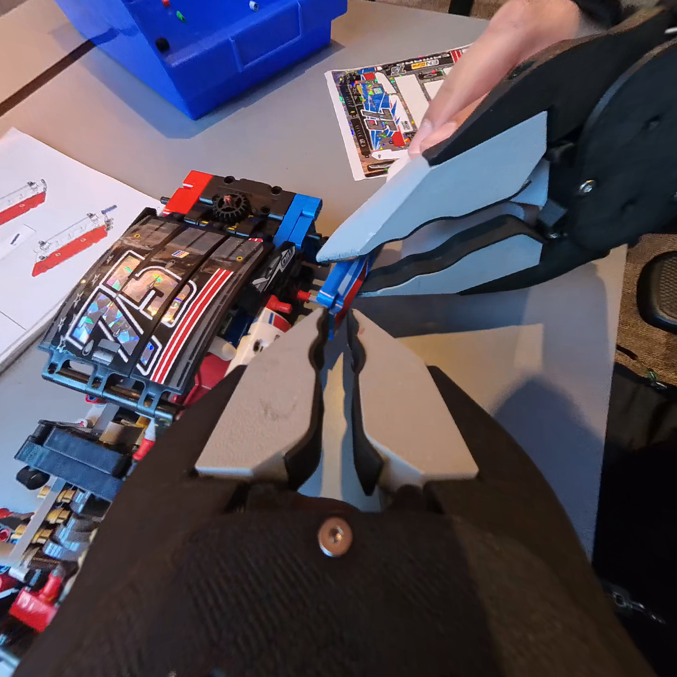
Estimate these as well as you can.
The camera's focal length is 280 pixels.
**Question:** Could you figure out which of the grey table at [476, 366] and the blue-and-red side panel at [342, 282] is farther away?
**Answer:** Looks like the grey table.

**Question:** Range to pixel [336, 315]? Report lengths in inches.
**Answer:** Close to 5.5 in.

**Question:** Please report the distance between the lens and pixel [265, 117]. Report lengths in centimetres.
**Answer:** It's about 27.6 cm away.

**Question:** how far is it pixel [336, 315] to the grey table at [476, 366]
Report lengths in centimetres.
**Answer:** They're about 9.9 cm apart.

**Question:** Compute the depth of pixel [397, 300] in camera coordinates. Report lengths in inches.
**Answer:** Estimated at 7.7 in.

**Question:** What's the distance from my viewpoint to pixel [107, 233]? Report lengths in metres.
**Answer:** 0.225 m, roughly.

